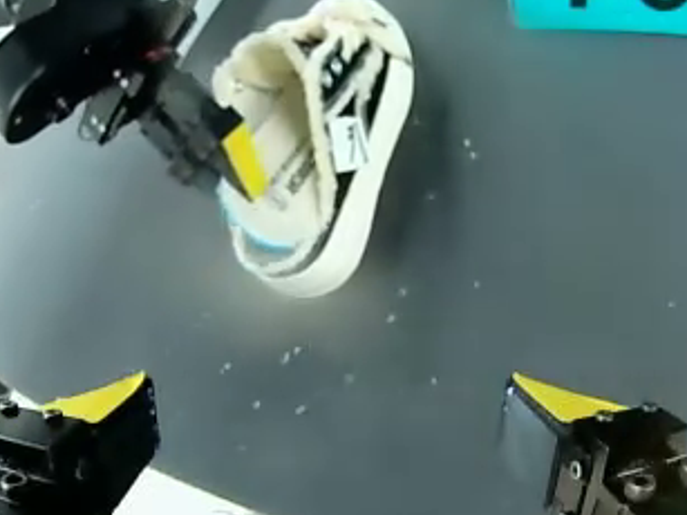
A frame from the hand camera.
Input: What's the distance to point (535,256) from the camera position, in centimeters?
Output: approx. 27.4 cm
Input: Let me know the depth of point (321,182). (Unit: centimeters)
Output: approx. 28.3 cm
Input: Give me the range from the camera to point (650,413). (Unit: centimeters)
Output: approx. 7.9 cm
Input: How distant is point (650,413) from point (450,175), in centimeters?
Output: approx. 25.4 cm
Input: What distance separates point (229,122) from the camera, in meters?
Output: approx. 0.237 m
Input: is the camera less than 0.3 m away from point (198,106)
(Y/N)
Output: Y
